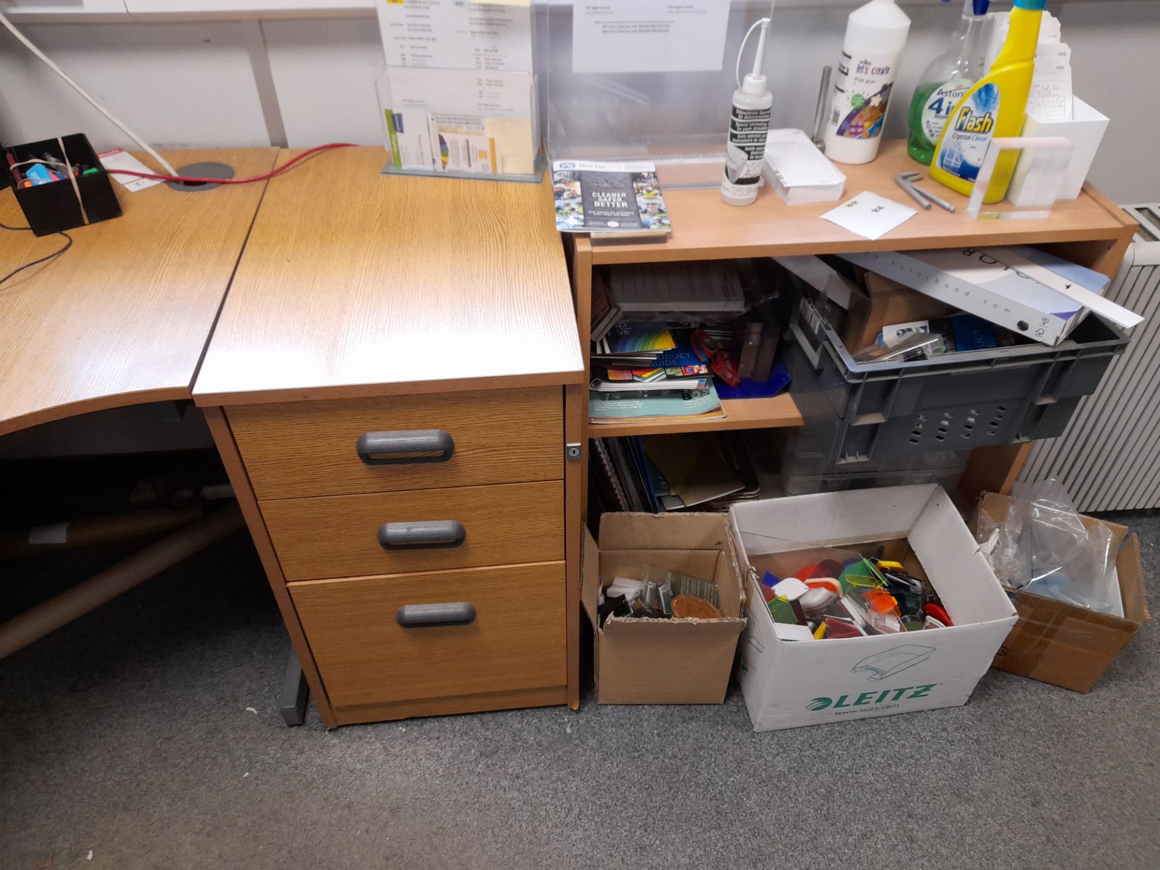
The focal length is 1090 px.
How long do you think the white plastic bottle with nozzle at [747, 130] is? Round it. 0.3 metres.
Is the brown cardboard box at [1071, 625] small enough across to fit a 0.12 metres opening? No.
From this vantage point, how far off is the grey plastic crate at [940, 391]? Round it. 1.7 metres.
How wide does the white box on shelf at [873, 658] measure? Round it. 0.5 metres.
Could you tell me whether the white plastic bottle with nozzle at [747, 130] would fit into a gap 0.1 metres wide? Yes.
